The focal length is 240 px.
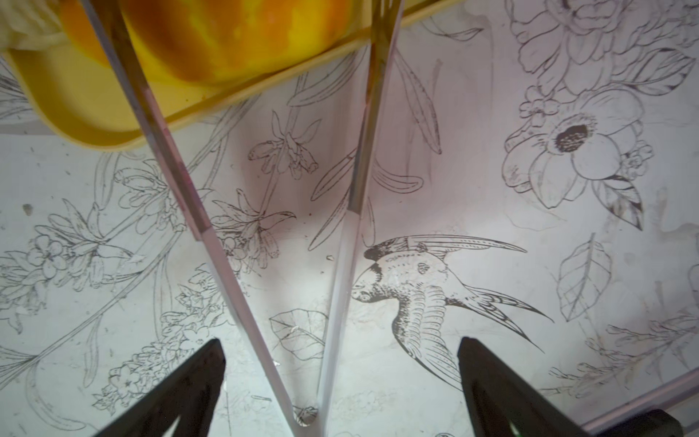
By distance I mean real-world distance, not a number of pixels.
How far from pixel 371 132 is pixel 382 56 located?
4.0cm

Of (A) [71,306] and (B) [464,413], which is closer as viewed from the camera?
(A) [71,306]

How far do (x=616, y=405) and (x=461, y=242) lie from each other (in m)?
0.179

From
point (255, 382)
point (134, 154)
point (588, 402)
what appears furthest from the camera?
point (588, 402)

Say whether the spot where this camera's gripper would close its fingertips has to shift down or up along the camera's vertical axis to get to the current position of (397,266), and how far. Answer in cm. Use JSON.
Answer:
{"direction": "up", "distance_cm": 1.9}

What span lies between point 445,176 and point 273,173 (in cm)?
10.7

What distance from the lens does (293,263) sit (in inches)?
6.10

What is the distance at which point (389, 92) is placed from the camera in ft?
0.481

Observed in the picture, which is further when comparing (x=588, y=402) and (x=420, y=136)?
(x=588, y=402)

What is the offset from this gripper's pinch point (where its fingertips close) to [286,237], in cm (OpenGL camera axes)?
(-3.6, 3.7, -5.7)

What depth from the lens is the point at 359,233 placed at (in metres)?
0.156

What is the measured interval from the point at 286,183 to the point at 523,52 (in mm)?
163

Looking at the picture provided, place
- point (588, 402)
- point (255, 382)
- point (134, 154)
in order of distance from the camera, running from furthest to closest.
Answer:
point (588, 402), point (255, 382), point (134, 154)

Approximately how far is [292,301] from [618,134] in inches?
9.31

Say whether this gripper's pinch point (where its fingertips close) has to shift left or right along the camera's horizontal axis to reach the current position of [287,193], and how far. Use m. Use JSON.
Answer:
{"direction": "left", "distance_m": 0.035}

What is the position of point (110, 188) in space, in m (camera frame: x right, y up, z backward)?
(-0.134, 0.014, -0.141)

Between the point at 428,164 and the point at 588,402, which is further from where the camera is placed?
the point at 588,402

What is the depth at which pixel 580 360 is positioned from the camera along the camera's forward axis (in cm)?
18.0

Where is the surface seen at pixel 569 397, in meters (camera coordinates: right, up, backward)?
(0.169, -0.128, -0.183)

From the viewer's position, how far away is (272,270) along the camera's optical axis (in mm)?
154

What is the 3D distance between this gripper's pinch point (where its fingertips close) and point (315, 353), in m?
0.079

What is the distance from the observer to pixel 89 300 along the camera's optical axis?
0.486ft

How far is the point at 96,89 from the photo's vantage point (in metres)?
0.129

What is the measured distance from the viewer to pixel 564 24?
14.9 centimetres

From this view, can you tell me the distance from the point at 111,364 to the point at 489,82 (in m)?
0.286

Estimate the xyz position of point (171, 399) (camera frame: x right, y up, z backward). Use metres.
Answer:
(-0.048, -0.048, -0.069)

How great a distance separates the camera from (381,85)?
14.6 cm
